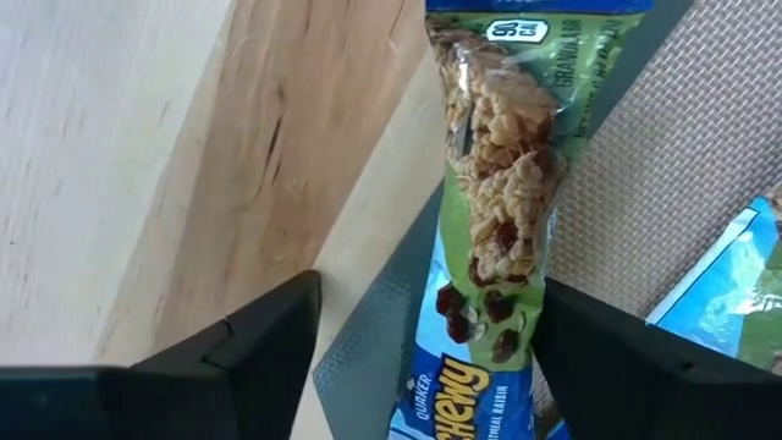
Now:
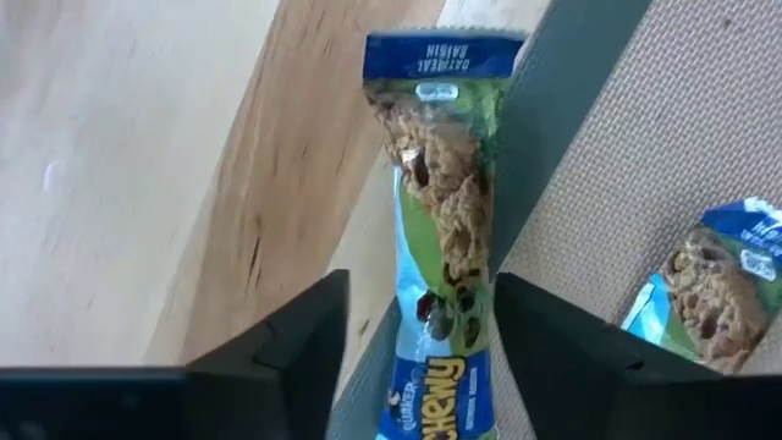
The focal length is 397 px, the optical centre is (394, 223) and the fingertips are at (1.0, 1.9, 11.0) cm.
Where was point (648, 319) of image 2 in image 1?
[742, 252]
